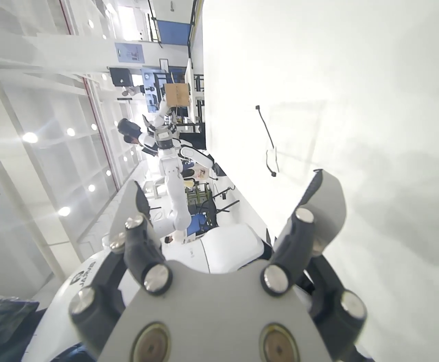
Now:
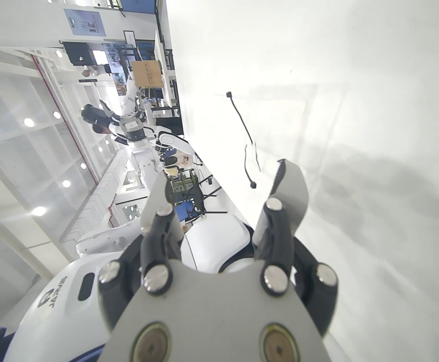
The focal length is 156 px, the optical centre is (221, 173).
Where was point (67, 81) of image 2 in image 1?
[106, 99]
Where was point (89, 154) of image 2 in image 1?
[115, 163]
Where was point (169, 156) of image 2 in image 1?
[187, 169]
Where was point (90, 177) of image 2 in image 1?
[113, 183]
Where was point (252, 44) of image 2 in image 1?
[276, 72]
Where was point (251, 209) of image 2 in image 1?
[268, 209]
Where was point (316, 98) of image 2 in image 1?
[326, 110]
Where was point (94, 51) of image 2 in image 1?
[133, 75]
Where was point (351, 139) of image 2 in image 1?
[351, 138]
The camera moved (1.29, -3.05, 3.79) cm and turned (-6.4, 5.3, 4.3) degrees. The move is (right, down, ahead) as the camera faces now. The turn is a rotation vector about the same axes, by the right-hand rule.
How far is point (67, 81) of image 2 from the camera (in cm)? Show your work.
In image 1: (106, 99)
Lens distortion: too large to triangulate
Estimated depth ≈ 422.9 cm
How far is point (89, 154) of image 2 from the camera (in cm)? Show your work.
In image 1: (115, 163)
Lens distortion: small
Without the rotation = (115, 163) rotated by (6.4, -5.3, -4.3) degrees = (90, 153)
Parallax in x = 90 - 89 = 1 px, too small to triangulate
Estimated depth ≈ 474.1 cm
